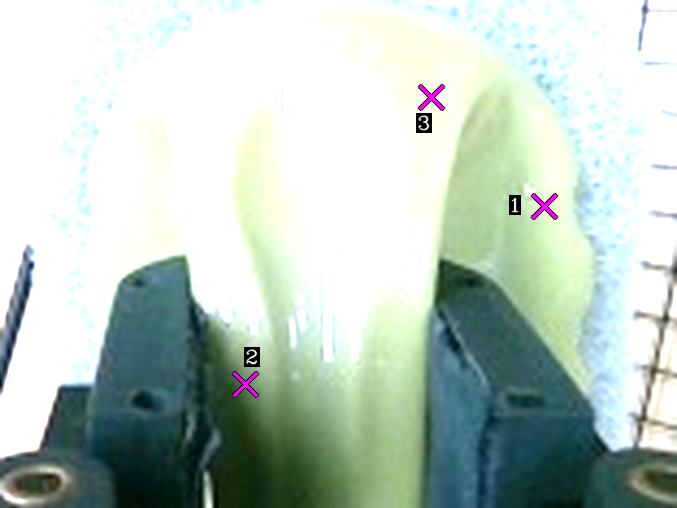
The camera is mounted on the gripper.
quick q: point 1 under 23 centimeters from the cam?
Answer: Yes.
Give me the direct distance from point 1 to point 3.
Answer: Approximately 2.4 centimeters.
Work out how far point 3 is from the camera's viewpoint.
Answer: Approximately 9.6 centimeters.
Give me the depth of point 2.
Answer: Approximately 9.0 centimeters.
